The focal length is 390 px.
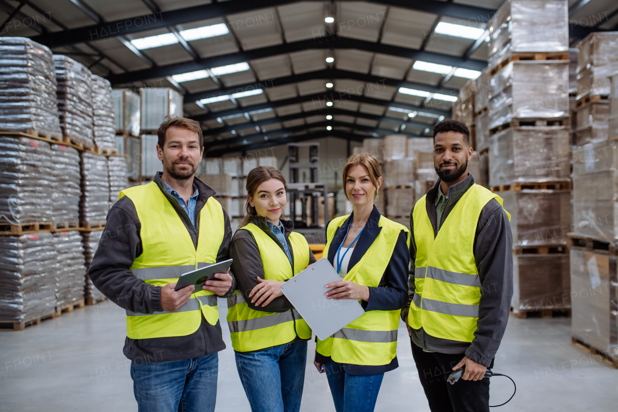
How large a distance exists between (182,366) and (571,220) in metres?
6.10

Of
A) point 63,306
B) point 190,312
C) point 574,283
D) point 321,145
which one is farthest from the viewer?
point 321,145

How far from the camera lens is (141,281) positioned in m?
1.60

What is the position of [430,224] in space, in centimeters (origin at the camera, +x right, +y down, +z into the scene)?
(62, 10, 201)

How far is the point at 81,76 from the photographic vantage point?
6582 millimetres

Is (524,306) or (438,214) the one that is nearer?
(438,214)

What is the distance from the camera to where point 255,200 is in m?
2.01

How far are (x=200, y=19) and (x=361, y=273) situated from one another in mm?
9184

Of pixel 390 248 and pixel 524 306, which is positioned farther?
pixel 524 306

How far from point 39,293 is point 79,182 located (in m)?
2.01

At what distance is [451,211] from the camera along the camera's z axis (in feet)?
6.31

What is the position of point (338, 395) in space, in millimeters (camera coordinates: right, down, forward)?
(143, 927, 1922)

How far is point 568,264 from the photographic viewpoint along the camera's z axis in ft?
18.6

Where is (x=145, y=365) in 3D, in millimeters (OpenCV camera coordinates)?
(-686, 667, 1646)

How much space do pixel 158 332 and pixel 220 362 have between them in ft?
9.88

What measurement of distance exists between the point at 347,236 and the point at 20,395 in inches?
141

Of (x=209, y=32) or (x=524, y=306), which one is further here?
(x=209, y=32)

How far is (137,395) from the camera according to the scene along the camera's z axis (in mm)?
1678

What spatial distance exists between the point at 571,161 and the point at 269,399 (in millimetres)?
5709

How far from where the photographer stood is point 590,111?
5469mm

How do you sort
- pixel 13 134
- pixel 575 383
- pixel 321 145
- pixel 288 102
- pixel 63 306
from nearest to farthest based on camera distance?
1. pixel 575 383
2. pixel 13 134
3. pixel 63 306
4. pixel 288 102
5. pixel 321 145

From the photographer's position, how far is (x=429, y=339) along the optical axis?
189cm

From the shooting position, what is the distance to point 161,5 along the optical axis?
29.5ft
